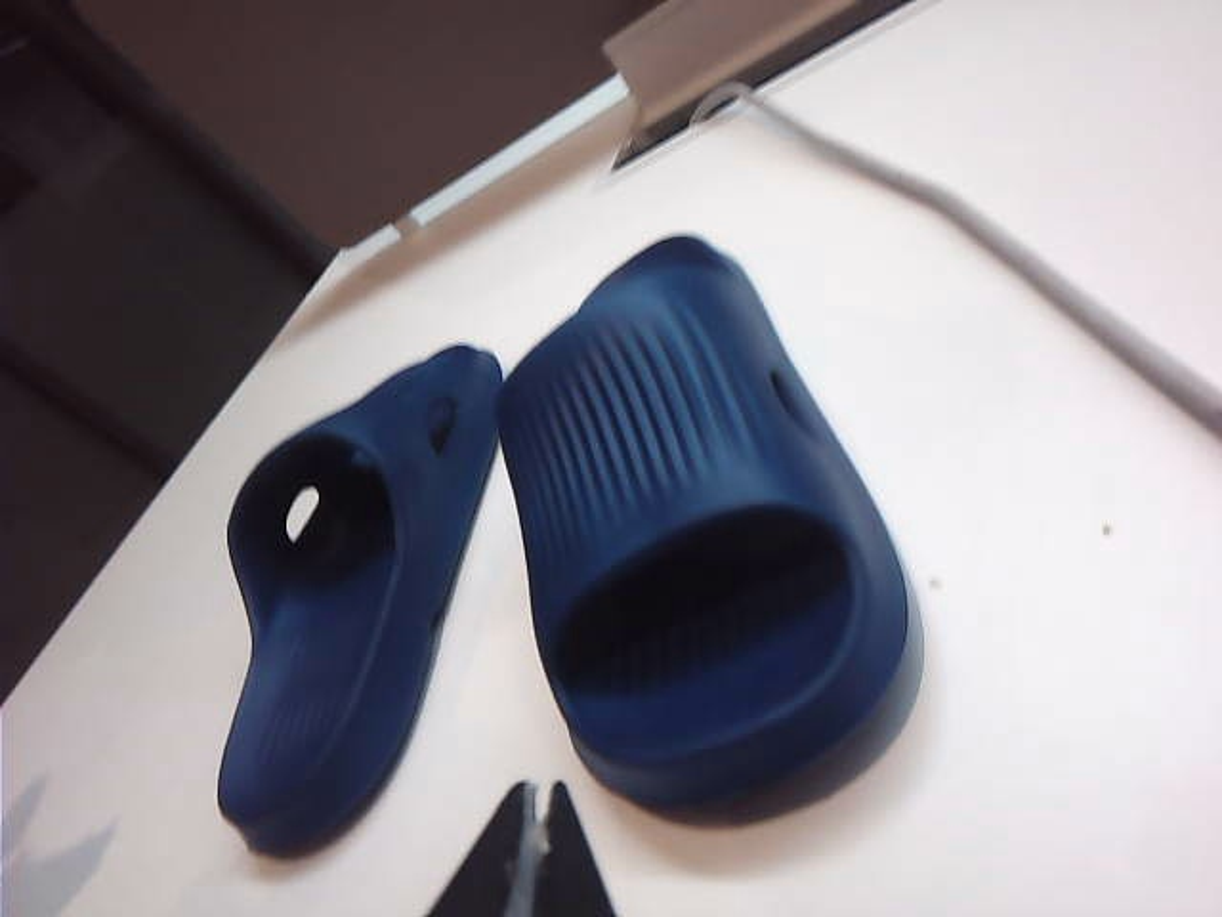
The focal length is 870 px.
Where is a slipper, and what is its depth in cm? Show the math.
Location: (346, 597)
Edges: (255, 849), (394, 376)
Apparent size = √((394 - 255)² + (849 - 376)²) = 493 px
Actual size ≈ 23.1 cm
Distance = focal length × actual size / apparent size = 870 × 23.1 / 493 = 40.8 cm
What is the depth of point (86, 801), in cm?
47.2
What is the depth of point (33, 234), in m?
2.836
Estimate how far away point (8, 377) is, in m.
2.684
